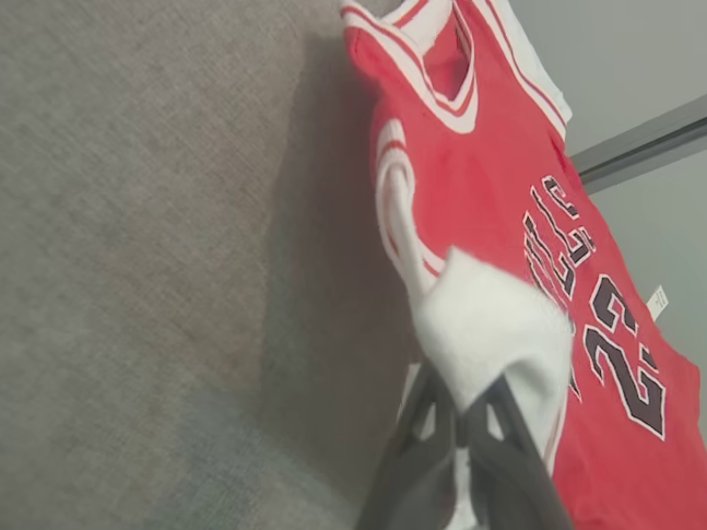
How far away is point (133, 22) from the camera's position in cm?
16.0

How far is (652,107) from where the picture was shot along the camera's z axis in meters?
0.619

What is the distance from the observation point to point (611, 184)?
712 mm

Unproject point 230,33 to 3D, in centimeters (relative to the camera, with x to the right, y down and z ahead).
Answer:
(-3.8, -7.2, 18.3)

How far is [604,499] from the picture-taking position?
210mm

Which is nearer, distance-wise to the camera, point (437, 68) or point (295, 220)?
point (295, 220)

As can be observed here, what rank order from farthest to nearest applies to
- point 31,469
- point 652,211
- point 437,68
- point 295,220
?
point 652,211, point 437,68, point 295,220, point 31,469

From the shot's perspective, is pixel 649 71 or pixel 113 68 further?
pixel 649 71

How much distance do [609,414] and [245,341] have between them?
0.177 m

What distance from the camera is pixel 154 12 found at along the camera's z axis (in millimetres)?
166

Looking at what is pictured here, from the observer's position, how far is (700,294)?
2.505ft

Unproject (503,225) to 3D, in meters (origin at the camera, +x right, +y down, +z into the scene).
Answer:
(0.063, -0.017, 0.227)

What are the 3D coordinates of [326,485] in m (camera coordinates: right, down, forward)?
(-0.008, 0.064, 0.160)

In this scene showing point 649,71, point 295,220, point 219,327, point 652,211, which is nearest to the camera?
point 219,327

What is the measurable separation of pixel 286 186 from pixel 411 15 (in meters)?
0.103

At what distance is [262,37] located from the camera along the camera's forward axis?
0.631ft

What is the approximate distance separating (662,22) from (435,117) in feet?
1.686

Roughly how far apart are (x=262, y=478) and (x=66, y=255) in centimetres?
7.2

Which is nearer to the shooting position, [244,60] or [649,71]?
[244,60]

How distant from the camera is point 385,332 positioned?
0.623 feet

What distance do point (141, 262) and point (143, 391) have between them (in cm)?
3.1

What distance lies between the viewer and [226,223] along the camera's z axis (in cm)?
16.2

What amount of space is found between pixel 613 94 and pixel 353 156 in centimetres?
55.5
